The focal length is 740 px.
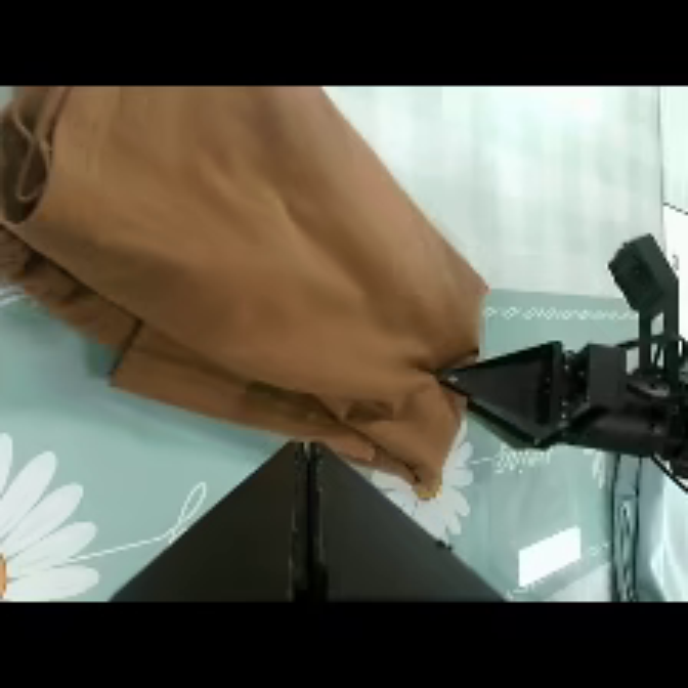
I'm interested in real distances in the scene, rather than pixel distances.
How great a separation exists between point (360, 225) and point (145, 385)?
0.140m

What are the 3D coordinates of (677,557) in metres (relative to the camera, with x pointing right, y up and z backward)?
(0.365, -0.206, -0.754)

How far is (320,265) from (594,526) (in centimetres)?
46.6

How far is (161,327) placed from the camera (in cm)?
34.6

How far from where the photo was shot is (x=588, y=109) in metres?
0.721

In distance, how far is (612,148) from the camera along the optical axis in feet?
2.494

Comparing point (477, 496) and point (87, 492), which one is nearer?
point (87, 492)

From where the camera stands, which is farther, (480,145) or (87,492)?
(480,145)

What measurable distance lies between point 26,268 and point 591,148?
1.945 feet

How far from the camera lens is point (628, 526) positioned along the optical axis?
0.733 m

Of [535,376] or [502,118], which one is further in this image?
[502,118]

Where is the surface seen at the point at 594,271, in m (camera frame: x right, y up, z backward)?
(0.268, 0.082, -0.720)

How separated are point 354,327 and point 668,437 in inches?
8.14

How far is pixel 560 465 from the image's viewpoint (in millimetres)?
660

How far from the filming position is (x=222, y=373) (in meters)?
0.377

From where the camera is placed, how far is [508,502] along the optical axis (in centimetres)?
59.2

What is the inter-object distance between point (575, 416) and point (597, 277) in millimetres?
318

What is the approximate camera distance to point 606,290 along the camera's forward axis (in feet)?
2.429

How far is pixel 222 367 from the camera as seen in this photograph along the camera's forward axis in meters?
0.368

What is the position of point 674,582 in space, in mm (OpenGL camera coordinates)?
(359, -230, -748)

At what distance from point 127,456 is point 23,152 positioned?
0.460ft

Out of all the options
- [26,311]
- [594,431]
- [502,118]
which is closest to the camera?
[26,311]

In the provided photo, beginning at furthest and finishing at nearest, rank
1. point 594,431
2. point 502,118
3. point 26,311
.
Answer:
point 502,118 → point 594,431 → point 26,311
